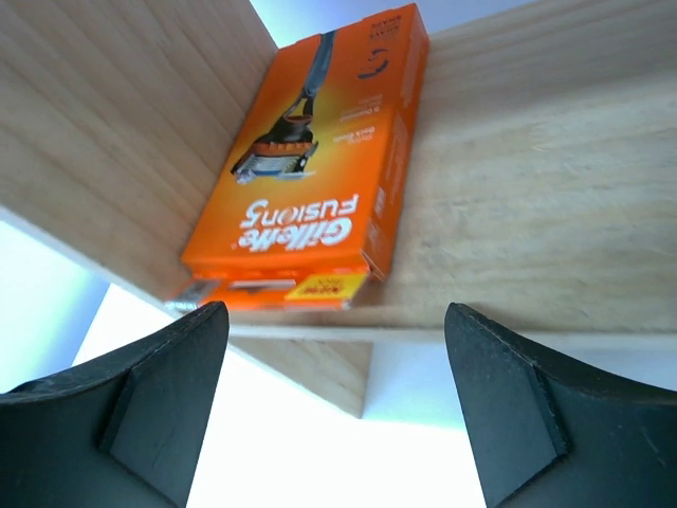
1. The point at (145, 133): more than 48 centimeters from the lens or not? Write 1 for yes and 0 for no.
0
2. Depth to the point at (187, 139), please. No need to be exact. Tell me briefly.
Estimated at 22 centimeters.
3. Depth reading at the orange pack at (317, 180)? No need to be exact. Tell me briefly.
19 centimeters, roughly.
4. How far is the shelf at (508, 191) from me, looking through this camera? No need to be exact. Answer in a sentence.
The depth is 17 centimeters.
